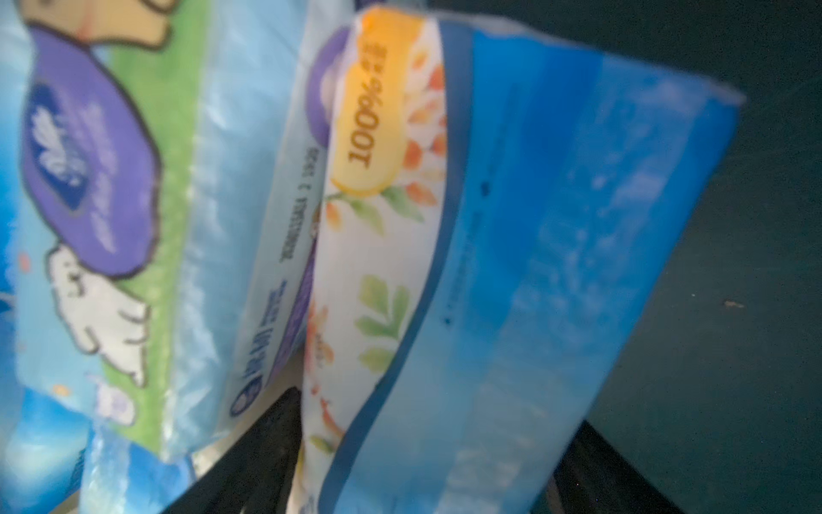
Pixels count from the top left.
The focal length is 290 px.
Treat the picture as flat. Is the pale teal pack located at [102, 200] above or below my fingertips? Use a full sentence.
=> The pale teal pack located at [102, 200] appears above the fingertips in the picture.
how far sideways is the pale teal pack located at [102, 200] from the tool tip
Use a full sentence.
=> Centering the tool tip on the pale teal pack located at [102, 200] calls for a sideways translation of 5.7 centimetres to the left.
